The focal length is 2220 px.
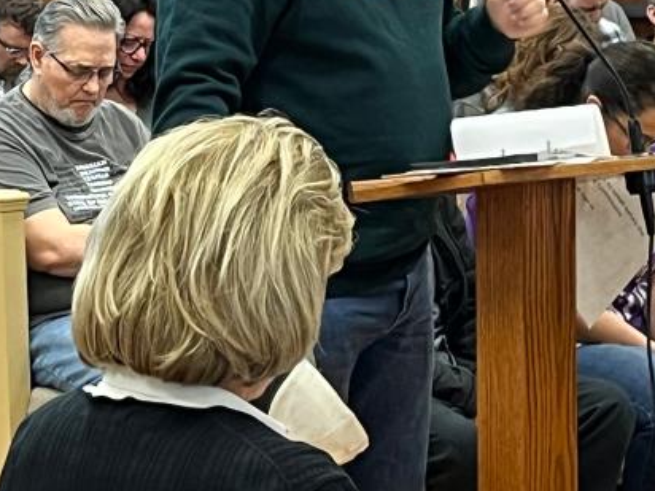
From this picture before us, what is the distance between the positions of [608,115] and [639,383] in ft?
1.99

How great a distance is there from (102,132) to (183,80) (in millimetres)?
1840

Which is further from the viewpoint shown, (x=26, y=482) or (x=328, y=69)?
(x=328, y=69)

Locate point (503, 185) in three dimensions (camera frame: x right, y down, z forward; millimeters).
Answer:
(231, -80, 2923)

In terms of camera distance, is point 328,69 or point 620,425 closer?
point 328,69

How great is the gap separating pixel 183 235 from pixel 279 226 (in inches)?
3.4

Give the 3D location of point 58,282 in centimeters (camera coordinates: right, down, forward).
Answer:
(-56, 8, 456)

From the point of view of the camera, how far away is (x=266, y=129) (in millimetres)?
2038

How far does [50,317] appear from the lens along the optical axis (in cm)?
454

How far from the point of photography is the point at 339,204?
6.70 ft

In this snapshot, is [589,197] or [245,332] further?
[589,197]

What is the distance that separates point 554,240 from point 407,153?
9.6 inches

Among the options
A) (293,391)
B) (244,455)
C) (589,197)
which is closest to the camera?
(244,455)

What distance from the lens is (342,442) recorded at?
261 cm

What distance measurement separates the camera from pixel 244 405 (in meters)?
1.92

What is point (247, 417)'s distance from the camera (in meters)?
1.91

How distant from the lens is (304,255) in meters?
1.97

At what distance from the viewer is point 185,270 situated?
1.92 m

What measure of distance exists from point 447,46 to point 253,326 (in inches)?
54.4

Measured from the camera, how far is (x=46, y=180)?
4553 mm

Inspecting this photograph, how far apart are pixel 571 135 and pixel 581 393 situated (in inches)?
52.1

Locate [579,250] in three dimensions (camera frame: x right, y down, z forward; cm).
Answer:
(35, 1, 310)

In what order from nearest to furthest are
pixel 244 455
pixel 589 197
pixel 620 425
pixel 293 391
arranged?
pixel 244 455
pixel 293 391
pixel 589 197
pixel 620 425
